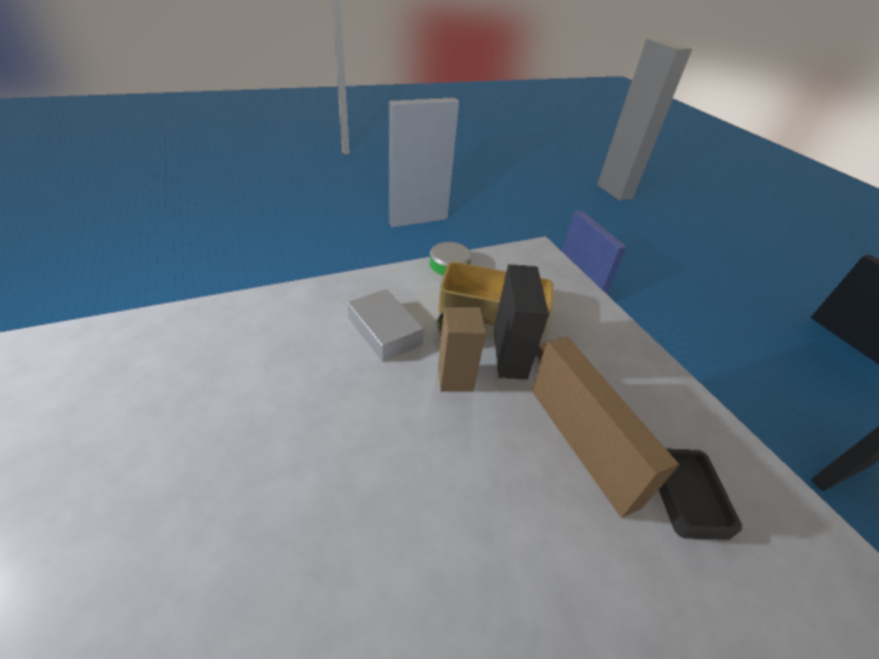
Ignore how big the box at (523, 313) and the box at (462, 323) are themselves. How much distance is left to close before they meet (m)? Approximately 0.04 m
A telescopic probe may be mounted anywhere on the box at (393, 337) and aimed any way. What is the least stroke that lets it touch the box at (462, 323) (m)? Approximately 0.05 m
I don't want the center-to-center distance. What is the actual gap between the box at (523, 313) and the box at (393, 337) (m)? Approximately 0.12 m
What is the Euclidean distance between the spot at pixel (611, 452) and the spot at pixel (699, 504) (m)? Approximately 0.15 m
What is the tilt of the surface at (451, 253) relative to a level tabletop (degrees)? Approximately 0°
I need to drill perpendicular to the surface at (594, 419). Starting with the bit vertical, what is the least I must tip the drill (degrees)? Approximately 90°
